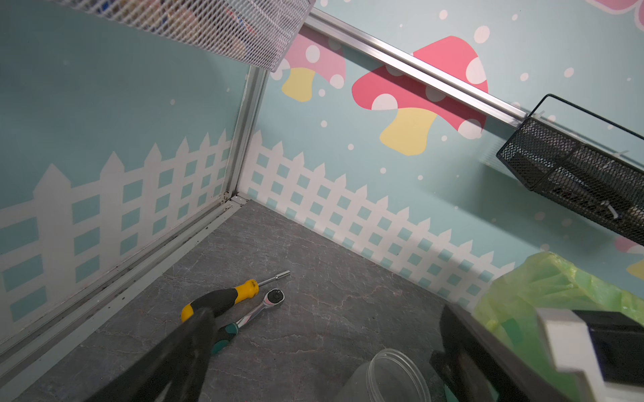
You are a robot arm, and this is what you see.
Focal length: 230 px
Tool tip moves 8 centimeters along its heading. Still short of the green bag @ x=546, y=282 afterwards? Reply YES or NO.

YES

Operator check: the green bag left or right of TCP?

Right!

